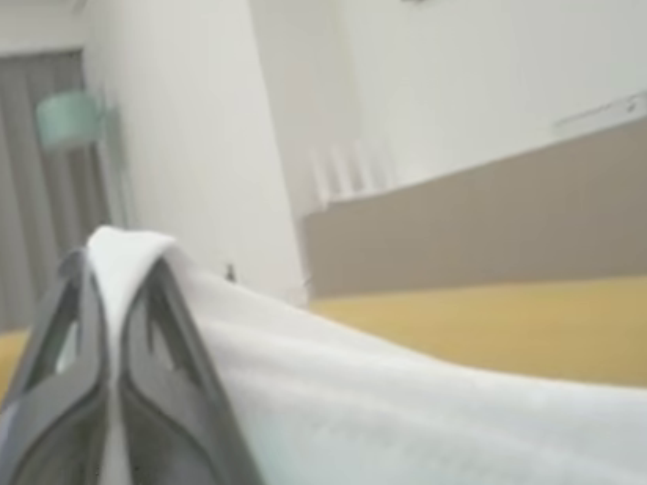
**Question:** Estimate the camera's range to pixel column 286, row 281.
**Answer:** 223 cm.

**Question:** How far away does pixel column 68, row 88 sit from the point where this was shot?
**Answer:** 377 cm.

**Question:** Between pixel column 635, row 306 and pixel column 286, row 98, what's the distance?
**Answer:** 137 cm.

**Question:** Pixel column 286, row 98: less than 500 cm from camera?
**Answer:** Yes.

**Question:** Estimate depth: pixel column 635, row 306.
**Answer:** 93 cm.

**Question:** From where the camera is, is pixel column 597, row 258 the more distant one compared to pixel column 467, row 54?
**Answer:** No.

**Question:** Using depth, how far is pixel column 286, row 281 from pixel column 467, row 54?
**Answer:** 77 cm.

